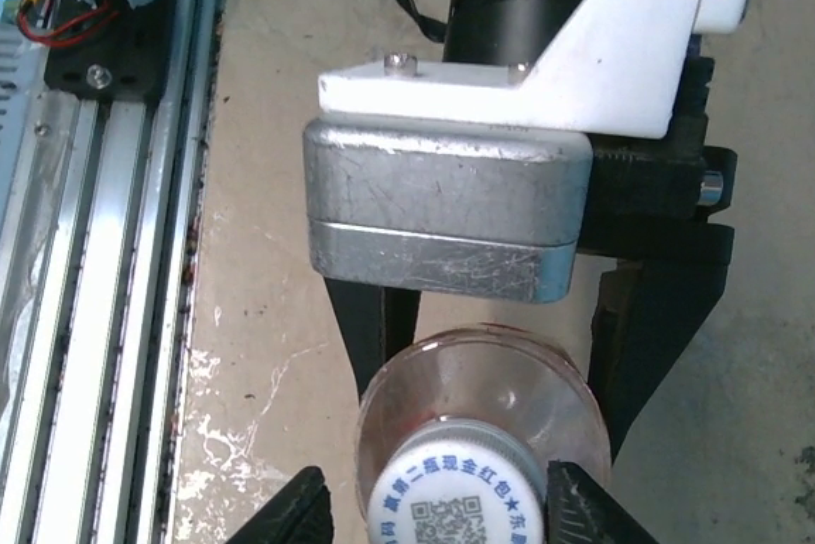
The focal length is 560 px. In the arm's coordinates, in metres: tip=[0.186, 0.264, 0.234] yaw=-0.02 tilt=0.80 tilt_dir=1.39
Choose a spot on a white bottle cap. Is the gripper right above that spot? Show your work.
White bottle cap: pixel (458, 534)
Spot straight below the gripper: (438, 492)
Offset right in the image ≈ 0.002 m
Offset up in the image ≈ -0.006 m
Image right, in the arm's axes = (cos(yaw), sin(yaw)) = (cos(-0.02), sin(-0.02)) = (1.000, -0.020)
Image up, in the arm's axes = (-sin(yaw), cos(yaw)) = (0.020, 1.000)
Move = offset right × image right + offset up × image up = 0.002 × (1.000, -0.020) + (-0.006) × (0.020, 1.000) = (0.002, -0.006) m
New position = tip + move = (0.186, 0.264) + (0.002, -0.006) = (0.188, 0.258) m
Length of the move = √(0.002² + (-0.006)²) = 0.006 m
Lined up (within 0.02 m)? 0.006 < 0.02, so yes
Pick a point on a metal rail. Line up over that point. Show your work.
Metal rail: pixel (61, 320)
Spot straight below the gripper: (438, 492)
Offset right in the image ≈ -0.186 m
Offset up in the image ≈ 0.090 m
Image right, in the arm's axes = (cos(yaw), sin(yaw)) = (cos(-0.02), sin(-0.02)) = (1.000, -0.020)
Image up, in the arm's axes = (-sin(yaw), cos(yaw)) = (0.020, 1.000)
Move = offset right × image right + offset up × image up = -0.186 × (1.000, -0.020) + 0.090 × (0.020, 1.000) = (-0.184, 0.094) m
New position = tip + move = (0.186, 0.264) + (-0.184, 0.094) = (0.002, 0.358) m
Length of the move = √((-0.184)² + 0.094²) = 0.207 m
Already lined up (within 0.02 m)? 0.207 ≥ 0.02, so no
